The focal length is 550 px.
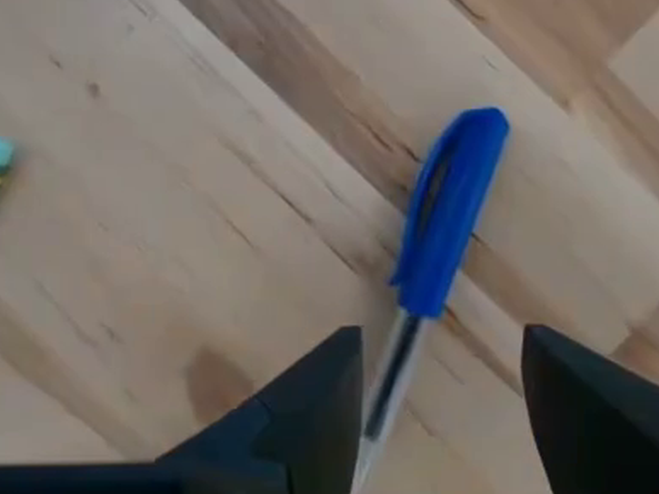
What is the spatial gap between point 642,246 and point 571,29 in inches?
2.14

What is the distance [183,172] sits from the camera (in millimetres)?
144

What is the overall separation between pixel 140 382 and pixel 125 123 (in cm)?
6.6

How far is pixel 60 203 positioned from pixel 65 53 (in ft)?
0.123

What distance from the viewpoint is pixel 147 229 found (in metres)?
0.146

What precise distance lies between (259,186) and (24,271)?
66 mm

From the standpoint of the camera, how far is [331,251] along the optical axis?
5.44 inches

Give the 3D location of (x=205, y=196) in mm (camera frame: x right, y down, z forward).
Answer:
(-30, -13, 143)

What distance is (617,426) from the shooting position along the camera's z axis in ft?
0.214

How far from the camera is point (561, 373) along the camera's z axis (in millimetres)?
82

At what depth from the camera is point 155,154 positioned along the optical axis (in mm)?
144

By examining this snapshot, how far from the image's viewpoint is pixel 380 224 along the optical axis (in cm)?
13.5

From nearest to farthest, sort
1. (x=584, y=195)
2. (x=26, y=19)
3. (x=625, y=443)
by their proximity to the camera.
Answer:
1. (x=625, y=443)
2. (x=584, y=195)
3. (x=26, y=19)

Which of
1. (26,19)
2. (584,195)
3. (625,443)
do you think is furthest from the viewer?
(26,19)

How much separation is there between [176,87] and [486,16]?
3.06 inches

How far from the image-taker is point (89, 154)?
0.484 ft

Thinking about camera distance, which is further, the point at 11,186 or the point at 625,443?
the point at 11,186

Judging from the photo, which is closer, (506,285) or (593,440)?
(593,440)

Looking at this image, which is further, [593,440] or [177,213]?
[177,213]

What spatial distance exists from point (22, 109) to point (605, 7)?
146mm

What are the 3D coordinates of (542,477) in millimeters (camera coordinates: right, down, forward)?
(53, 58, 132)

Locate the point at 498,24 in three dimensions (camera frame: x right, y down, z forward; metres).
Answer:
(0.040, -0.053, 0.127)

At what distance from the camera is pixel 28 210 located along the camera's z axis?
0.497 feet
